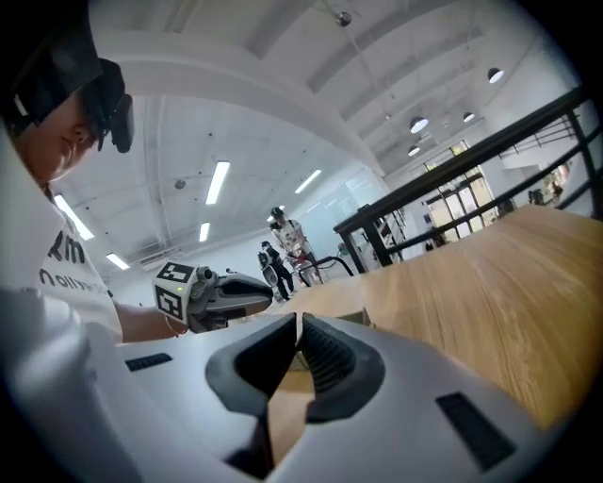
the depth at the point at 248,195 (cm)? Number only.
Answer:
502.5
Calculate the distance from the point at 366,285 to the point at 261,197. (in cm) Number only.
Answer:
589.2
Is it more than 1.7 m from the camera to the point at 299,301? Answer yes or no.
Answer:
no
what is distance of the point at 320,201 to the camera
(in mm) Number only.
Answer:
5798
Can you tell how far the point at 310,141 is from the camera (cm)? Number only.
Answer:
377.2
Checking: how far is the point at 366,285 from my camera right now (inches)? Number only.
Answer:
20.3
